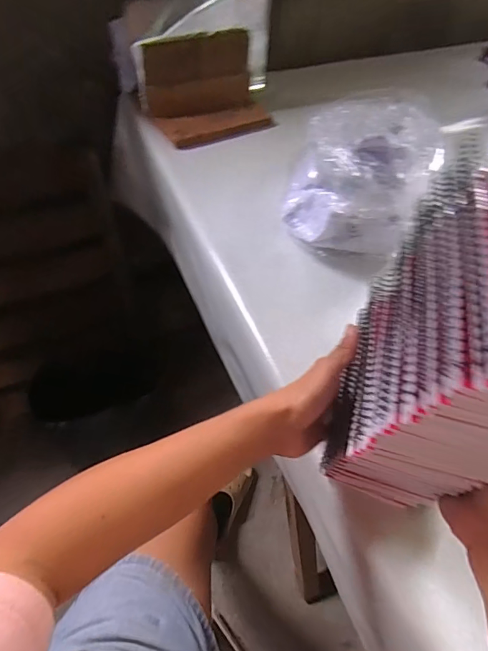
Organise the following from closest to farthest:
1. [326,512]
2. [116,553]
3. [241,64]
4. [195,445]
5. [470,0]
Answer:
[116,553]
[195,445]
[326,512]
[241,64]
[470,0]

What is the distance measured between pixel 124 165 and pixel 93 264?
26.2 cm

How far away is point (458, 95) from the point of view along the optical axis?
85.0cm

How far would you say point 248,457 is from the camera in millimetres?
317

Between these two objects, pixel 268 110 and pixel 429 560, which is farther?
pixel 268 110

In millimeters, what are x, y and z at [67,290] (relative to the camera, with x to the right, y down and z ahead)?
(-458, -91, 1067)

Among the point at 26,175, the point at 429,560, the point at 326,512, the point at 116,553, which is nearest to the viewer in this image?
the point at 116,553

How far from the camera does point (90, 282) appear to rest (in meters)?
1.066

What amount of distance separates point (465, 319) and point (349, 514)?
0.261 m

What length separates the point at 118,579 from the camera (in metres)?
0.482

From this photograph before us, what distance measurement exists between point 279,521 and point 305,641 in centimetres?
24.4

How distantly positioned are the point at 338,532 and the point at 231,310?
0.924 ft

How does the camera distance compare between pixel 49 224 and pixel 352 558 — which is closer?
pixel 352 558

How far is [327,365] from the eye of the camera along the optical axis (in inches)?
13.35

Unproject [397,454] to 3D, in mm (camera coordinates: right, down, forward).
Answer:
(104, 87, 280)

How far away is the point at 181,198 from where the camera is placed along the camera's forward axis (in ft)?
2.110

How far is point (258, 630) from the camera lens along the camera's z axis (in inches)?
37.00

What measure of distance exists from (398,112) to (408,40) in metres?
0.955

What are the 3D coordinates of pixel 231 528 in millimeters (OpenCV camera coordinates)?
(-32, 515, 1046)

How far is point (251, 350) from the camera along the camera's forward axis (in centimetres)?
50.9

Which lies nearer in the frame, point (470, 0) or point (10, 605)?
point (10, 605)

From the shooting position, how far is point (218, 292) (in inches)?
22.58

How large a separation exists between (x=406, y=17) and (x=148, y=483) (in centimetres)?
146.9
